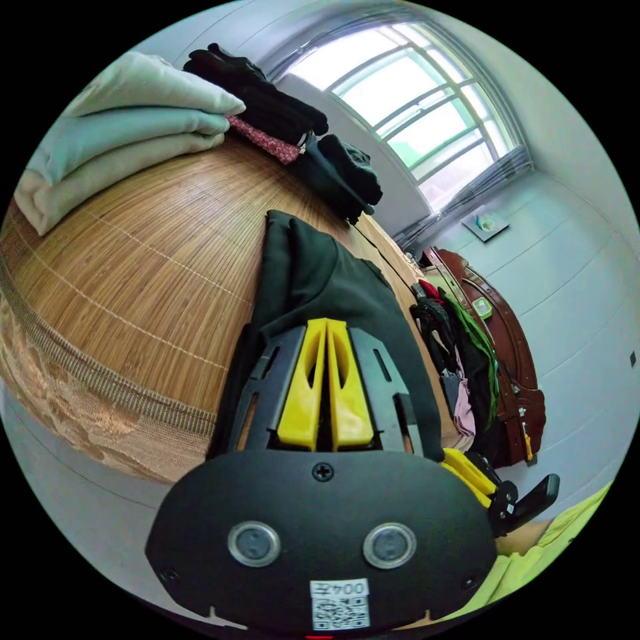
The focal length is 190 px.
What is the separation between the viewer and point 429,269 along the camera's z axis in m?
2.011

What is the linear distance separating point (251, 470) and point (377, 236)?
1332 mm

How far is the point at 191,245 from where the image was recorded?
15.5cm

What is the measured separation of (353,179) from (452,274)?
6.172 ft

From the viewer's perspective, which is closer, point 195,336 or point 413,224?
point 195,336

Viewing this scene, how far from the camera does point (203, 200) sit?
193 mm

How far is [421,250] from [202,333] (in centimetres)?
297.7

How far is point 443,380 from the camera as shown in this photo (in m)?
0.608

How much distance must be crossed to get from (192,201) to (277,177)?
0.361 m

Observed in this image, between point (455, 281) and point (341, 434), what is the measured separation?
2280mm

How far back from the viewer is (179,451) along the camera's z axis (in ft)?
0.290

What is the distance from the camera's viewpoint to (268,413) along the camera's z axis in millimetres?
66

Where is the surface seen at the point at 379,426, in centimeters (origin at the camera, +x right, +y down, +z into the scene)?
(2.2, 3.7, 6.3)

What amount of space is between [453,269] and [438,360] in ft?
5.995

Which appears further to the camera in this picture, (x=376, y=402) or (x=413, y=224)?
(x=413, y=224)

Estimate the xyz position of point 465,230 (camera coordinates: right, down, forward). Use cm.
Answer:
(200.4, -133.6, 198.3)

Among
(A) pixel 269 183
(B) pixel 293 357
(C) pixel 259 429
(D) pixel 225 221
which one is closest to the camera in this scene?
(C) pixel 259 429

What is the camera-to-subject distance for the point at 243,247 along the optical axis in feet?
0.689

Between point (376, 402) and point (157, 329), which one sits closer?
point (376, 402)

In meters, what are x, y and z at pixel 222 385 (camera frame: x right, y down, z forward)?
(-0.073, 0.043, 0.123)

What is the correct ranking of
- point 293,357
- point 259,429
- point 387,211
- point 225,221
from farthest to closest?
1. point 387,211
2. point 225,221
3. point 293,357
4. point 259,429

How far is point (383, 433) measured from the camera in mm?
60

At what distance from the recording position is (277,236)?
242 millimetres
